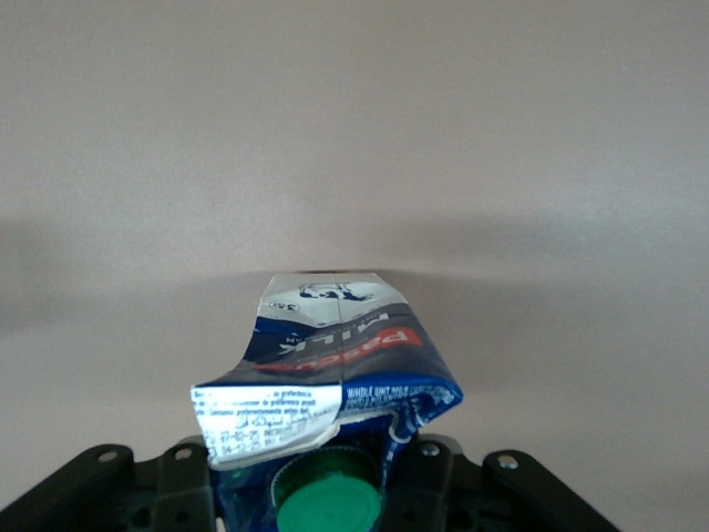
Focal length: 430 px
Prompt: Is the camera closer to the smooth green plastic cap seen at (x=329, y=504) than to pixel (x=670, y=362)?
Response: yes

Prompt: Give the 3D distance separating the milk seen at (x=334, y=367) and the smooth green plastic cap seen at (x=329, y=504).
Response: around 3.5 centimetres

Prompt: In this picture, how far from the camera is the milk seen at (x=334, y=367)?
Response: around 11.7 centimetres

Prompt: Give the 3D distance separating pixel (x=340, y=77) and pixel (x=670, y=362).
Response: around 34.7 centimetres

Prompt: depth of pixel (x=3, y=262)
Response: around 32.7 centimetres

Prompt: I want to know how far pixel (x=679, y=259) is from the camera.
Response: around 33.8 centimetres

